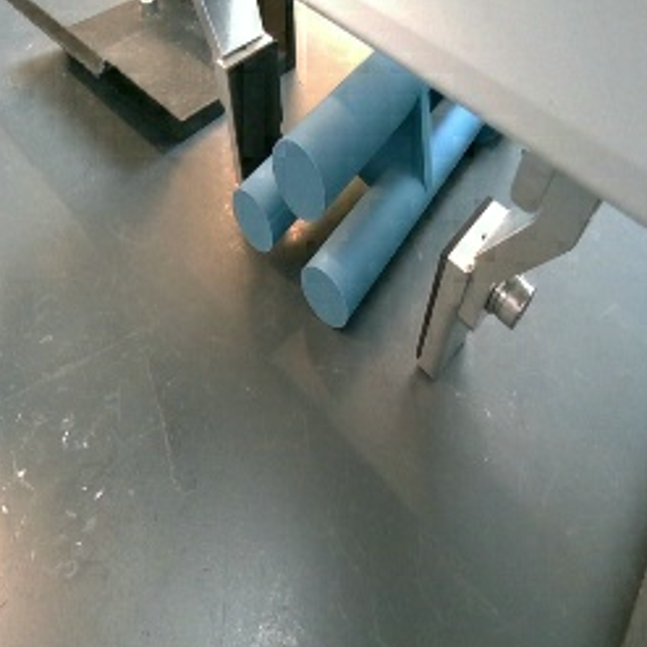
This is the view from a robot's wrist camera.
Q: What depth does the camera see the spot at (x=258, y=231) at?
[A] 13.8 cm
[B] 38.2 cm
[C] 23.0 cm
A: A
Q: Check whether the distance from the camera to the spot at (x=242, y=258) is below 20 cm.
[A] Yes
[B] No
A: A
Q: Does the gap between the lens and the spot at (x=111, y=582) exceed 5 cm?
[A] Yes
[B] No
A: A
